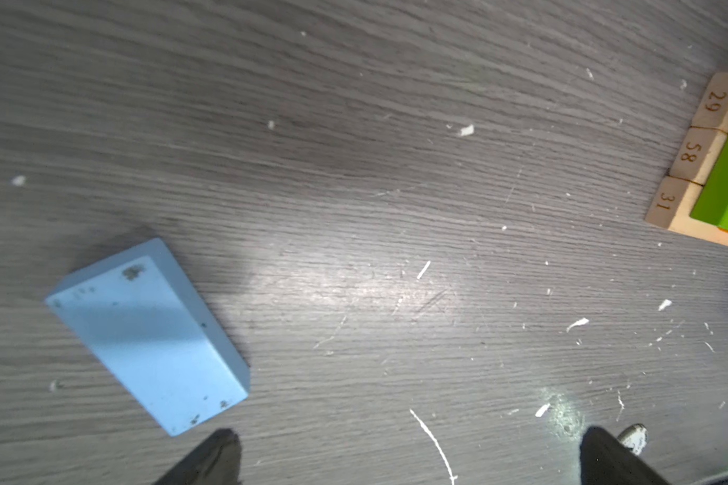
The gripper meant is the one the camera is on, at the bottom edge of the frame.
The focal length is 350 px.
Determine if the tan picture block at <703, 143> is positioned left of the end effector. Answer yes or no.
No
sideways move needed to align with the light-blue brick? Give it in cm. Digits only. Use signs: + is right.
-8.1
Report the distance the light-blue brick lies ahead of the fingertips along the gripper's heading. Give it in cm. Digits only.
2.8
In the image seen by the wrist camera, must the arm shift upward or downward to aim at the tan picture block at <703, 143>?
up
